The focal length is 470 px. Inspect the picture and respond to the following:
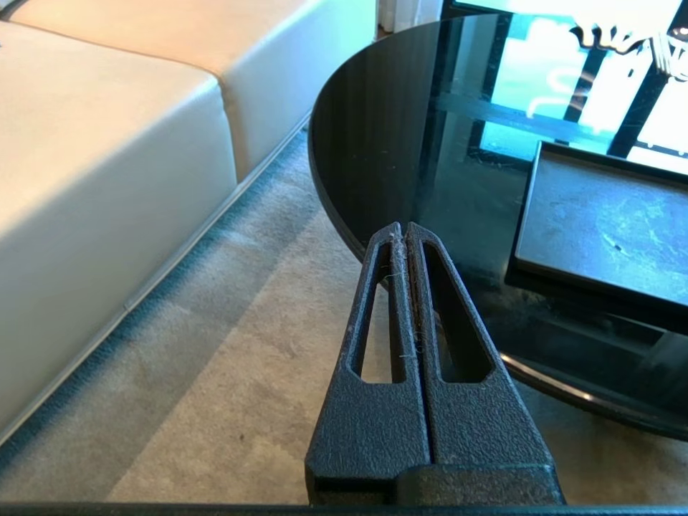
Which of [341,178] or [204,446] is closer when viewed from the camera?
[341,178]

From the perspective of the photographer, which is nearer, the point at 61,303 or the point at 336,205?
the point at 336,205

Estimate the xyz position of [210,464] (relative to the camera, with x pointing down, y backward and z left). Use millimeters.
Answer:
(343, -776, 222)

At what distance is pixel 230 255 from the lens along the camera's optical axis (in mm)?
1123

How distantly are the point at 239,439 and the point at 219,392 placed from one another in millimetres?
103

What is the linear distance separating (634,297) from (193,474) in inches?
27.42

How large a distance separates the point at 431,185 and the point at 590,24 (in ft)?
2.224

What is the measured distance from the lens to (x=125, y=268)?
2.581 ft

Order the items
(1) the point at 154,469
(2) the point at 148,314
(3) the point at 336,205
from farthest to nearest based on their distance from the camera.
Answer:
(2) the point at 148,314, (1) the point at 154,469, (3) the point at 336,205

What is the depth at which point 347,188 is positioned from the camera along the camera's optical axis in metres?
0.586

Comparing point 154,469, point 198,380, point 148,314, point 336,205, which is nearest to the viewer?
point 336,205

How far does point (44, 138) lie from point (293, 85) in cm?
60.4

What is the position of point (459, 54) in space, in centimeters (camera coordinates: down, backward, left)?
(-37.9, -86.3, -21.4)

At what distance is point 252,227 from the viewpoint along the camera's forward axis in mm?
1185

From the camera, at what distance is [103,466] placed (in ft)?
2.536

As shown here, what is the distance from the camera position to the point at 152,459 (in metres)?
0.780

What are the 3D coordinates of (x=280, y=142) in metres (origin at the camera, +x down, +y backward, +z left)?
(-0.290, -1.193, 0.160)

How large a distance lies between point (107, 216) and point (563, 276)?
631 millimetres

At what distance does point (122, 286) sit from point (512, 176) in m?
0.640

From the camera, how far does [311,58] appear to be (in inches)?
46.57

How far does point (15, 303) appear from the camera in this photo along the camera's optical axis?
1.982 ft

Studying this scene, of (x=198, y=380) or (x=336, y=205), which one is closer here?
(x=336, y=205)

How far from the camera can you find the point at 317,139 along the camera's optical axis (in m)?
0.657
